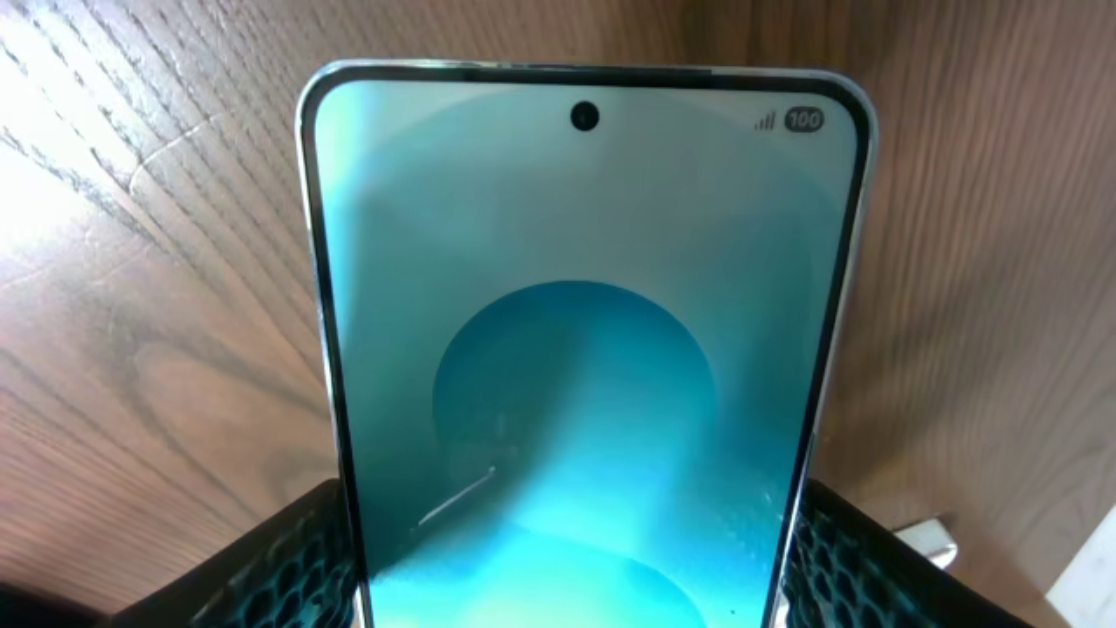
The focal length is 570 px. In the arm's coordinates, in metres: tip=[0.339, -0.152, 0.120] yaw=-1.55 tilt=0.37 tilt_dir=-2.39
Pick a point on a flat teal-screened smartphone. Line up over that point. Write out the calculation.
Flat teal-screened smartphone: pixel (576, 384)
Going straight down, the gripper lands at: (557, 515)
Offset right in the image ≈ 0.005 m
Offset up in the image ≈ 0.026 m
Image right, in the arm's axes = (cos(yaw), sin(yaw)) = (cos(-1.55), sin(-1.55)) = (0.021, -1.000)
Image up, in the arm's axes = (-sin(yaw), cos(yaw)) = (1.000, 0.021)
Move = offset right · image right + offset up · image up = 0.005 · (0.021, -1.000) + 0.026 · (1.000, 0.021) = (0.026, -0.004) m
Target = tip + move = (0.339, -0.152) + (0.026, -0.004) = (0.365, -0.156) m
Distance to move = √(0.026² + (-0.004)²) = 0.026 m
Already lined up (within 0.02 m)? 0.026 ≥ 0.02, so no
